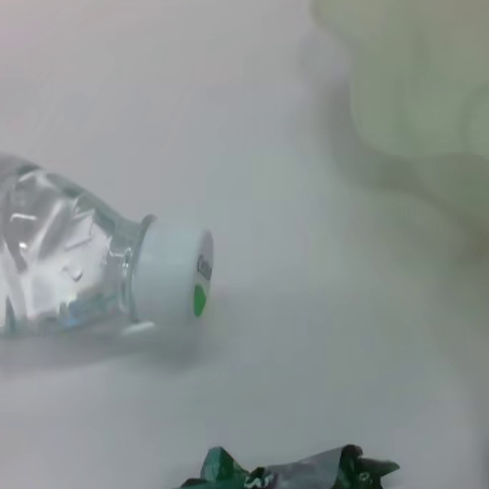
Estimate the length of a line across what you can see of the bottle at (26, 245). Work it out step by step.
Real size: about 5.2 cm
Opposite edges: (19, 336), (33, 163)
Size in the image = sqrt((33 - 19)^2 + (336 - 163)^2) = 174 px
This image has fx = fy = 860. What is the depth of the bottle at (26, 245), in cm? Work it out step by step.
Depth = focal length * real size / size in the image = 860 * 5.2 / 174 = 25.7 cm
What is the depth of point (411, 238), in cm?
31.9
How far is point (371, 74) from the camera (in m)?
0.312
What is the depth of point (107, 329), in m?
0.286
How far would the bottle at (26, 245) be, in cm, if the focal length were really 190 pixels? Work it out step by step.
Depth = focal length * real size / size in the image = 190 * 5.2 / 174 = 5.7 cm
